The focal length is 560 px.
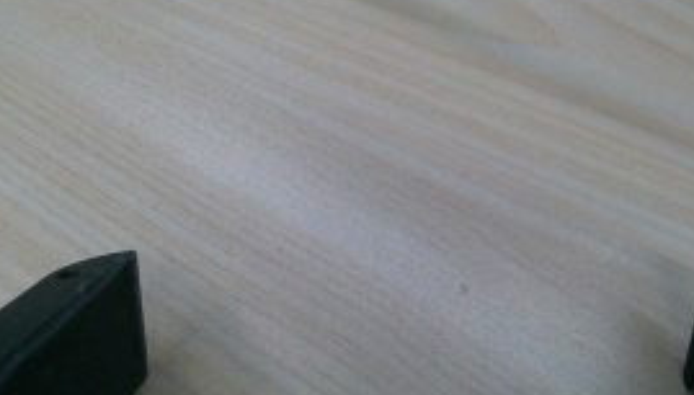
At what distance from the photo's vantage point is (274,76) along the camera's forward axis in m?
0.13

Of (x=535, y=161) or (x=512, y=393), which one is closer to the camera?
(x=512, y=393)

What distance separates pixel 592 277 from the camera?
104 millimetres

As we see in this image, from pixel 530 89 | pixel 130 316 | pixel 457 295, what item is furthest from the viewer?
pixel 530 89

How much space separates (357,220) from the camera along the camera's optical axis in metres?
0.11

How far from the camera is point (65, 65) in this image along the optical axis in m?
0.13

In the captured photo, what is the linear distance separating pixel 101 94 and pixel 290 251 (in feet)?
0.19

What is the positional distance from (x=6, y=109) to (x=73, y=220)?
0.04 meters

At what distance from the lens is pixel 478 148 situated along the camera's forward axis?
11.9 cm

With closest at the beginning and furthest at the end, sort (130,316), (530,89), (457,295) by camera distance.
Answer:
(130,316) < (457,295) < (530,89)

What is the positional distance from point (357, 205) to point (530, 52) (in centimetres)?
5.7

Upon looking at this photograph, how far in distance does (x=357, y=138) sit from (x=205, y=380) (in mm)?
58

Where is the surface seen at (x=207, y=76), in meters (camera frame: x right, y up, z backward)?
(-0.032, 0.027, -0.130)

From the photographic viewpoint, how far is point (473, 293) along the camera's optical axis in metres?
0.10

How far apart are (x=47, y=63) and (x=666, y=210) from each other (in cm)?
14.0

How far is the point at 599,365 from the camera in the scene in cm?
9.6

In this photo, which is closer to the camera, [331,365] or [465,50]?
[331,365]

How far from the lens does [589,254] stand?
0.350ft

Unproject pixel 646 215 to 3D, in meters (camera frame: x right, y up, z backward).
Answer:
(0.060, -0.004, -0.110)

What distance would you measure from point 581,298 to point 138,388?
3.19 inches

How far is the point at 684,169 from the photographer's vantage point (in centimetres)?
11.6

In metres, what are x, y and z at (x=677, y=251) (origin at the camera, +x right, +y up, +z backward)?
(0.064, -0.011, -0.106)

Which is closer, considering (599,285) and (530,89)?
(599,285)
